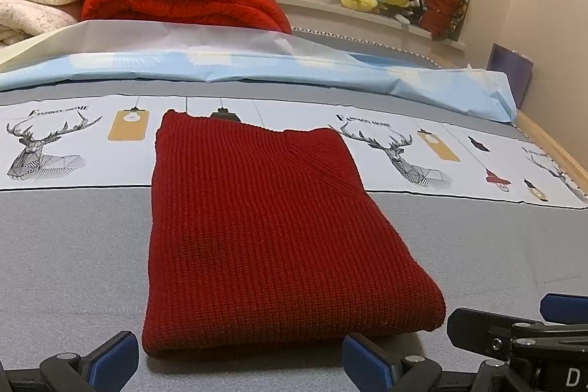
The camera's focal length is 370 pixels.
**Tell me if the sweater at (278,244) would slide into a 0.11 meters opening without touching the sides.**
No.

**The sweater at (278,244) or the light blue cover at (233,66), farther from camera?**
Comparing the sweater at (278,244) with the light blue cover at (233,66), the object at greater depth is the light blue cover.

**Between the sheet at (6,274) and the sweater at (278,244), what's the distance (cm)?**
The sheet at (6,274) and the sweater at (278,244) are 29.2 centimeters apart.

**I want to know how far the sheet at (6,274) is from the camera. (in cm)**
From the viewpoint of this photo, the sheet at (6,274) is 34.4 centimeters away.

